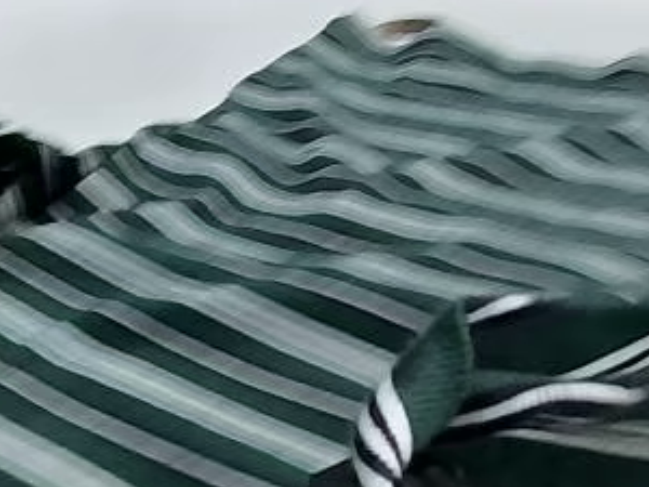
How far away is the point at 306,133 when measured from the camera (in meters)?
0.327

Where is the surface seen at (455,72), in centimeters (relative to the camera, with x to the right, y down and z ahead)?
(7.0, -8.8, 36.8)

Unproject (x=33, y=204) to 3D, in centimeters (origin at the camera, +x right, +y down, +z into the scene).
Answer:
(-11.6, -1.3, 29.2)

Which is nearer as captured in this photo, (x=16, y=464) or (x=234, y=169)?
(x=16, y=464)

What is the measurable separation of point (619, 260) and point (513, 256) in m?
0.034

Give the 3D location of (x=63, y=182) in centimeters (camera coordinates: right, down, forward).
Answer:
(-10.7, -2.2, 30.1)

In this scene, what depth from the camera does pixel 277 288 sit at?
215mm

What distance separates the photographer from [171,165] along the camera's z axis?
0.316 meters

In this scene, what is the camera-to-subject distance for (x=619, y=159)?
27.4 cm

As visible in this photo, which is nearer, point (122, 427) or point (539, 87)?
point (122, 427)

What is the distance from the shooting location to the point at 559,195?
0.832ft

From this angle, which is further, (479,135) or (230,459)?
(479,135)

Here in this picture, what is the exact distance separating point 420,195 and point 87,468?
0.534 ft

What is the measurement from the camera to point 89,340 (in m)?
0.204

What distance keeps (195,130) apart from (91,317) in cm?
15.4

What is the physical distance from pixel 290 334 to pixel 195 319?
3.3 centimetres

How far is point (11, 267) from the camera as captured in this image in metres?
0.262

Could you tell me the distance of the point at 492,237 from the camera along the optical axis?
23.3 cm

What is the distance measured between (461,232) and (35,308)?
0.491 feet

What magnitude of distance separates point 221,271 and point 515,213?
4.32 inches

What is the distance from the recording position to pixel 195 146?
33.5cm
